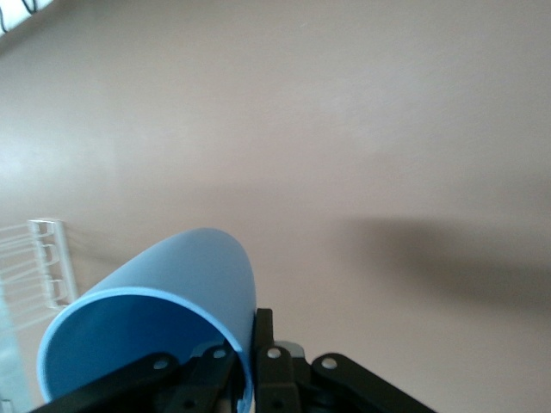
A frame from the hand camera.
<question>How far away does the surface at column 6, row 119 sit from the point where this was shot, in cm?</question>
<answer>Roughly 79.5 cm.</answer>
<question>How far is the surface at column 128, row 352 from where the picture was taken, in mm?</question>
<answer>Roughly 153 mm.</answer>
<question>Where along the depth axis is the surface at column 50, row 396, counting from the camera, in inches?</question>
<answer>Roughly 4.6 in.</answer>
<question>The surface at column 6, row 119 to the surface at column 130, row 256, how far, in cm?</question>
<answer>Roughly 52.3 cm.</answer>
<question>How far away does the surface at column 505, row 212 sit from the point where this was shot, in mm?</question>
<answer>Roughly 277 mm.</answer>
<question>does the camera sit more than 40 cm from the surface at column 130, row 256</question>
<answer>Yes.</answer>
